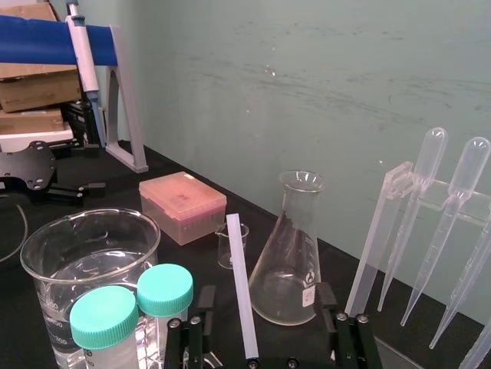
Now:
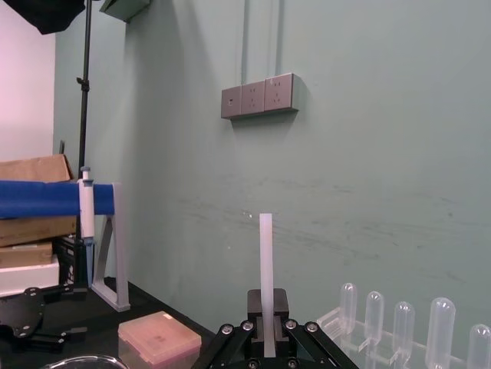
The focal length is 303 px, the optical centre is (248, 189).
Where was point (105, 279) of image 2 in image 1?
[119, 142]
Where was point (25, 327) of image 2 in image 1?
[39, 180]
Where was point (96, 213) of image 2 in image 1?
[96, 63]
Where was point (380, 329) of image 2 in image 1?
[473, 188]
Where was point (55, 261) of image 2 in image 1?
[68, 128]
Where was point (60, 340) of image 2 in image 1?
[79, 195]
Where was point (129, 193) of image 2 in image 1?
[132, 51]
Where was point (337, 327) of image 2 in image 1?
[410, 182]
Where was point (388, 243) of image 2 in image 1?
[439, 104]
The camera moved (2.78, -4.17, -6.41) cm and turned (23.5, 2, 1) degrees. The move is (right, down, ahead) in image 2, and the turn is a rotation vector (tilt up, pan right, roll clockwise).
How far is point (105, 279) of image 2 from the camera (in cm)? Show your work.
In image 1: (119, 142)
Lens distortion: small
Without the rotation = (119, 142) rotated by (-23.5, -2, -1) degrees = (103, 271)
Parallax in y = 271 - 279 = -8 px, too small to triangulate
Depth: about 84.0 cm
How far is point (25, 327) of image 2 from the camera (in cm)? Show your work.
In image 1: (39, 180)
Lens distortion: small
Without the rotation = (39, 180) rotated by (-23.5, -2, -1) degrees = (6, 316)
Parallax in x = 6 - 25 = -19 px
Pixels from centre = 6 - 248 = -242 px
Depth = (focal length * move right - pixels from centre * move ahead) / parallax = (303 * 2.78 - (-242) * (-6.41)) / (-19) = (842.34 - 1551.22) / (-19) = -708.88 / (-19) = 37.3 cm
